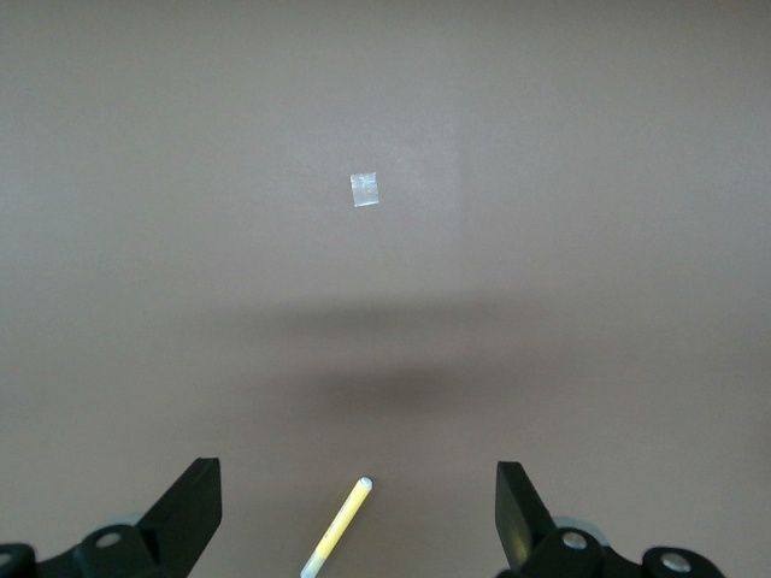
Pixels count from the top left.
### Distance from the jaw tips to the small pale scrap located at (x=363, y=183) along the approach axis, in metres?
0.294 m

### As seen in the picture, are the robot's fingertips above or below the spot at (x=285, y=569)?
above

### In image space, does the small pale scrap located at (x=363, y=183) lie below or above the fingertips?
above

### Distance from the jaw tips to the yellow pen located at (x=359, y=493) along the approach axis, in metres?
0.302 m

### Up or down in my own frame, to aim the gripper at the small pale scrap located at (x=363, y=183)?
up

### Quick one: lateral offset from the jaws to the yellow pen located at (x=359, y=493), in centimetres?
2.1 cm to the left

